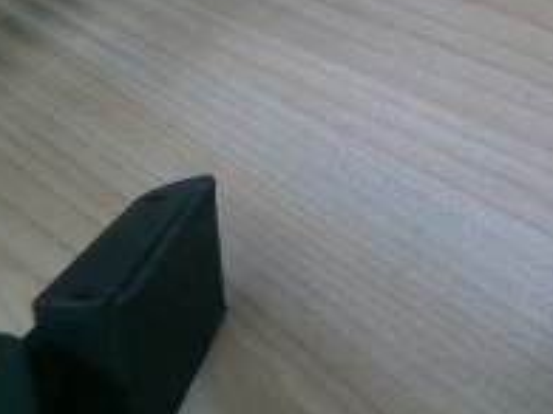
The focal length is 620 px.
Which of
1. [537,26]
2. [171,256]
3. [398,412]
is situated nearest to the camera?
[171,256]

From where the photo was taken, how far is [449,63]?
14.3 centimetres

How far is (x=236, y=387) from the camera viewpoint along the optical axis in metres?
0.12

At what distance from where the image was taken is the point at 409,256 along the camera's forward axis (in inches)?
4.87

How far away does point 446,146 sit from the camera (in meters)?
0.13

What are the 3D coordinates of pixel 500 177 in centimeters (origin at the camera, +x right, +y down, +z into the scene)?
(4.9, -0.6, 12.8)

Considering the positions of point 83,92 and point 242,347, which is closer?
point 242,347

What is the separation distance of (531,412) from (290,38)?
0.10 m

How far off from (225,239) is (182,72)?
1.83 inches

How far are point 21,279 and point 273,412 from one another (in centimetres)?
5.9

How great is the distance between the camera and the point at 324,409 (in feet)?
0.37

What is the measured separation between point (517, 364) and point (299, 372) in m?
0.04

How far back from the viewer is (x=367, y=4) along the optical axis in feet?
0.51

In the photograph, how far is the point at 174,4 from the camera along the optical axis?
0.16 m

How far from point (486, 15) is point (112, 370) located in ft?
0.41

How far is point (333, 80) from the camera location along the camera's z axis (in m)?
0.15

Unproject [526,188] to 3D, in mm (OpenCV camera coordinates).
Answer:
(54, -4, 126)

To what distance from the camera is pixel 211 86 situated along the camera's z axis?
150 mm

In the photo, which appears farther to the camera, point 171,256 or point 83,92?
point 83,92

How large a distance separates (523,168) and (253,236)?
0.06 m

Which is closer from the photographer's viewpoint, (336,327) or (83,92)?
(336,327)

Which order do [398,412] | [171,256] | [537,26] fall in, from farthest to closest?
[537,26] > [398,412] > [171,256]

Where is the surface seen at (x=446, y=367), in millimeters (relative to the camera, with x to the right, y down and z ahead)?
(32, 30, 113)
